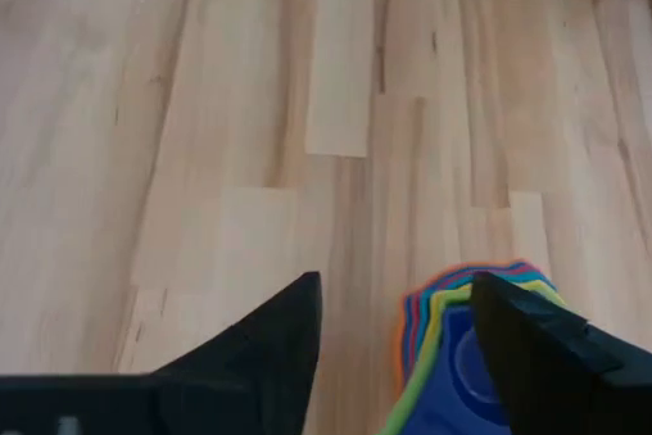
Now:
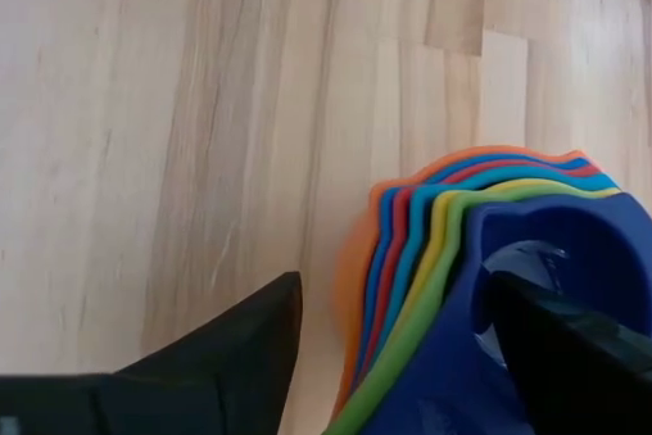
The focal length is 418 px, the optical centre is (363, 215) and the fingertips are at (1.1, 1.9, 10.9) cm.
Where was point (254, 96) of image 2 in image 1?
[373, 248]
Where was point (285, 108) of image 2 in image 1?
[391, 255]
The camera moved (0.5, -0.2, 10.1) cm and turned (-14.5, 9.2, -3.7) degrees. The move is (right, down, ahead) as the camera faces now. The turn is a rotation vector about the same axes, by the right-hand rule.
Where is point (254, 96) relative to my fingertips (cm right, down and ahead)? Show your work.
Match in image 1: (373, 248)
Lens distortion: small
Without the rotation = (373, 248) rotated by (14.5, -9.2, 3.7) degrees = (306, 139)
Parallax in x = 306 - 254 = 52 px
Pixels from centre = 306 - 363 = -57 px
Depth = (focal length * move right - pixels from centre * move ahead) / parallax = (418 * 0.5 - (-57) * 10.1) / 52 = (209 - (-575.7)) / 52 = 784.7 / 52 = 15.1 cm
Right of the camera = (x - centre x) * depth / focal length = (254 - 363) * 15.1 / 418 = -3.9 cm
Down from the camera = (y - centre y) * depth / focal length = (96 - 215) * 15.1 / 418 = -4.3 cm
From the fingertips = (right, down, depth) - fingertips = (-3.9, -4.3, 15.1) - (1.1, 1.9, 10.9) = (-5.0, -6.2, 4.2) cm
Between the fingers? no
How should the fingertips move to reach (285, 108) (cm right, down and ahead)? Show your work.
Match in image 1: (391, 255)
Lens distortion: small
Without the rotation = (391, 255) rotated by (14.5, -9.2, 3.7) degrees = (324, 148)
Parallax in y = 148 - 108 = 40 px
Pixels from centre = 148 - 215 = -67 px
Depth = (focal length * move down - pixels from centre * move ahead) / parallax = (418 * (-0.2) - (-67) * 10.1) / 40 = (-83.6 - (-676.7)) / 40 = 593.1 / 40 = 14.8 cm
Right of the camera = (x - centre x) * depth / focal length = (285 - 363) * 14.8 / 418 = -2.8 cm
Down from the camera = (y - centre y) * depth / focal length = (108 - 215) * 14.8 / 418 = -3.8 cm
From the fingertips = (right, down, depth) - fingertips = (-2.8, -3.8, 14.8) - (1.1, 1.9, 10.9) = (-3.9, -5.7, 3.9) cm
Between the fingers? no
